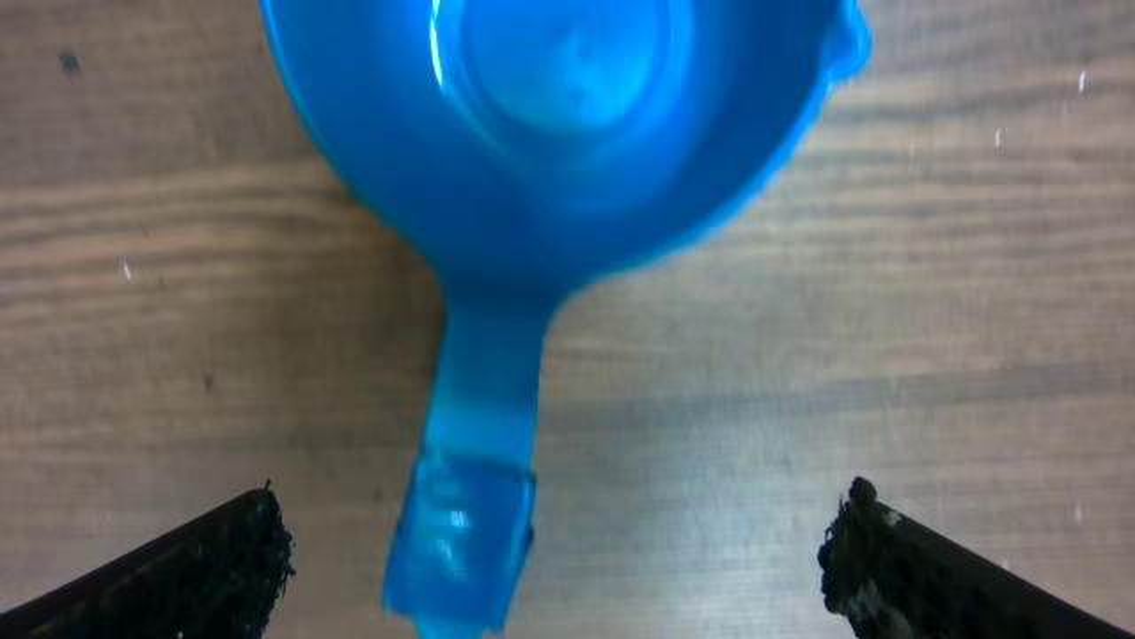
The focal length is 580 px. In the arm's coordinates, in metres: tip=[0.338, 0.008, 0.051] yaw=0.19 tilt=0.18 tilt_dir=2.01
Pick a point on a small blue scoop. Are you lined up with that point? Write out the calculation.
Small blue scoop: pixel (554, 132)
Spot straight below the gripper: (576, 385)
Error right in the image ≈ -0.006 m
Error up in the image ≈ 0.063 m
Image right, in the arm's axes = (cos(yaw), sin(yaw)) = (cos(0.19), sin(0.19)) = (0.982, 0.189)
Image up, in the arm's axes = (-sin(yaw), cos(yaw)) = (-0.189, 0.982)
Move = error right × image right + error up × image up = -0.006 × (0.982, 0.189) + 0.063 × (-0.189, 0.982) = (-0.018, 0.061) m
Goal = tip + move = (0.338, 0.008) + (-0.018, 0.061) = (0.320, 0.069) m
Distance to move = √((-0.018)² + 0.061²) = 0.064 m
Lined up (within 0.02 m)? 0.064 ≥ 0.02, so no
